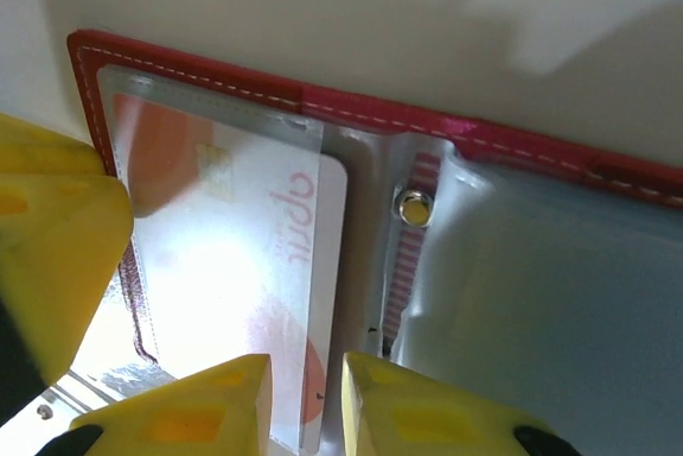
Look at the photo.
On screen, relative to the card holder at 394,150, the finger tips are lower.
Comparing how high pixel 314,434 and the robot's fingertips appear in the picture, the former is lower.
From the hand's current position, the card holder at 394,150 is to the right.
